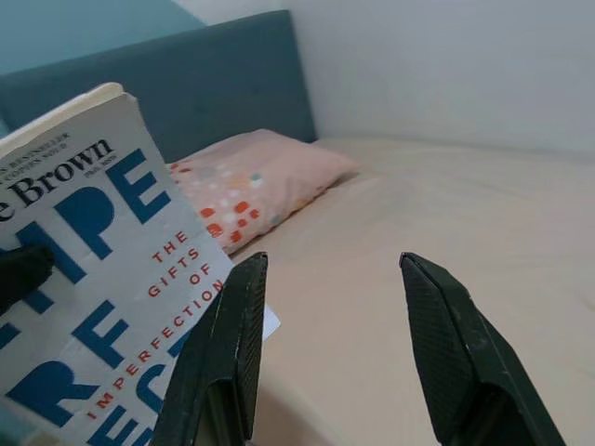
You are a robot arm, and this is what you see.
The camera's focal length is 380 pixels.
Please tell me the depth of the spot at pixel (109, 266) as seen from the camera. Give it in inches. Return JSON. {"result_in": 7.8}
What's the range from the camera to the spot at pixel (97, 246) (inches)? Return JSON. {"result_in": 7.5}
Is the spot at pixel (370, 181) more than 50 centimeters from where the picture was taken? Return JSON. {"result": true}
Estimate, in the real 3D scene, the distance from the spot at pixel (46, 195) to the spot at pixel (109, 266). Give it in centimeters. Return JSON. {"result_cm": 4.7}
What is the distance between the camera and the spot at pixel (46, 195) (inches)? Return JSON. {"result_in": 6.8}
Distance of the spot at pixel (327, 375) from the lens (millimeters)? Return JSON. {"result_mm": 538}
